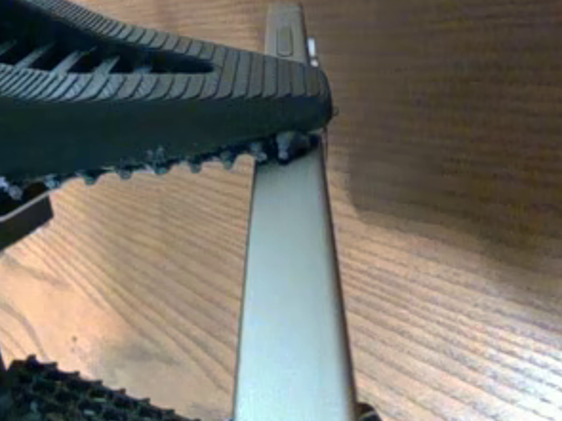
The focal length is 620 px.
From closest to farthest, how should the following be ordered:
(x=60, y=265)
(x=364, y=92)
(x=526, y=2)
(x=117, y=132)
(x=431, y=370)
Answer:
(x=117, y=132), (x=526, y=2), (x=431, y=370), (x=364, y=92), (x=60, y=265)

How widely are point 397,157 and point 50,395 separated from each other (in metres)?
0.118

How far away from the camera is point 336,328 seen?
79 mm

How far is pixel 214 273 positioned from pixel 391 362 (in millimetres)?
105

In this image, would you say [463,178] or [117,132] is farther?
[463,178]

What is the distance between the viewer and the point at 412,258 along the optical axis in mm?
185

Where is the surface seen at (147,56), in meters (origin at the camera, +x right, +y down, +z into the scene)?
(-0.016, -0.019, 0.077)

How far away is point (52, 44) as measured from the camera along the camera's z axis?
3.23 inches

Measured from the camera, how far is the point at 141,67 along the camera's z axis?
0.253 ft

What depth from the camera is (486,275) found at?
0.164 m

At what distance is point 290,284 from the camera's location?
86 mm

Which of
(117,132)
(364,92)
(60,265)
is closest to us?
(117,132)

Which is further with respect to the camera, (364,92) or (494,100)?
(364,92)

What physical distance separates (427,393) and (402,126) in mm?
80

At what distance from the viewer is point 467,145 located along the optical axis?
0.559 ft

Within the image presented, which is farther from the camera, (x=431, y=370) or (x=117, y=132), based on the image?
(x=431, y=370)

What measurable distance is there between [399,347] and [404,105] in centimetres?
7.4

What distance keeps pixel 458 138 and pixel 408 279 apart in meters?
0.044

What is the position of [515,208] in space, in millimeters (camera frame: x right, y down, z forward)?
(60, 0, 158)

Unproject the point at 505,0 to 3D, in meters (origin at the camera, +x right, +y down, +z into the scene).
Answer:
(0.058, -0.054, 0.162)

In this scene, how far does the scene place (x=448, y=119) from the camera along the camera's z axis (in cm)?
17.5

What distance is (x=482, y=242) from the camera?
0.166 meters

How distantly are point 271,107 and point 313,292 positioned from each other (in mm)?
28
